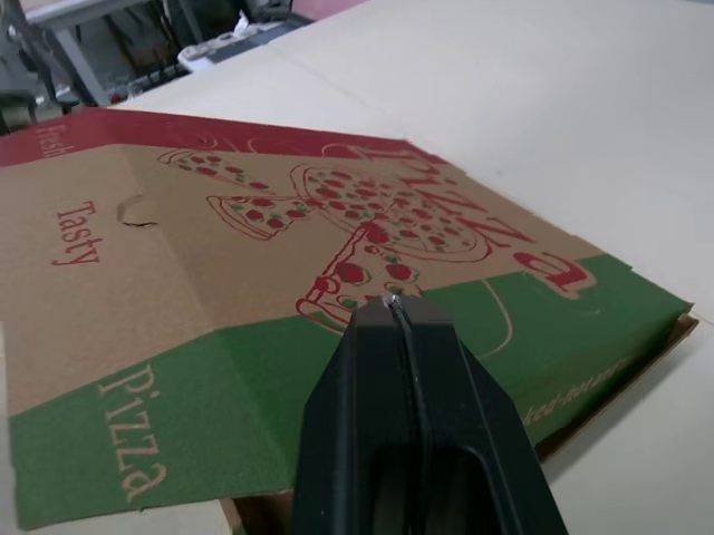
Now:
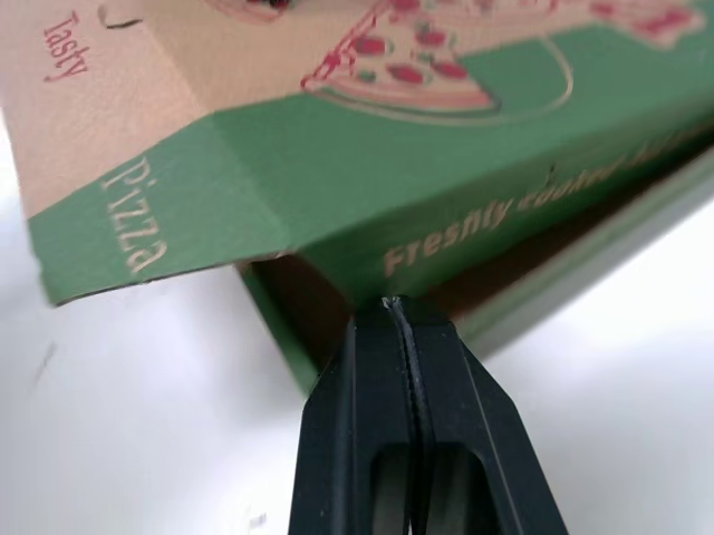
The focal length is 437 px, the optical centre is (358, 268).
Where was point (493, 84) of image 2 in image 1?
hidden
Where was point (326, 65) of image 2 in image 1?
moved
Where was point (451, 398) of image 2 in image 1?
on the gripper
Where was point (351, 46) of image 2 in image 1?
moved
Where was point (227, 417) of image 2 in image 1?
out of view
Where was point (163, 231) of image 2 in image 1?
moved
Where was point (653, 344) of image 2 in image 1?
out of view
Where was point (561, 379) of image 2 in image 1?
out of view
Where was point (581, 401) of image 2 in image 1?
out of view
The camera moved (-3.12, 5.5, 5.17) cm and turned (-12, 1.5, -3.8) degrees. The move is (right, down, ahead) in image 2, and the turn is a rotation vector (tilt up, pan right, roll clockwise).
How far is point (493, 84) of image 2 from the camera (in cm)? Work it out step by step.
In image 1: hidden, so can't triangulate
Depth ~ 11.0 cm
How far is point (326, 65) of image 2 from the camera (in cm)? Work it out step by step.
In image 1: it moved, so can't triangulate
Depth ~ 10.7 cm
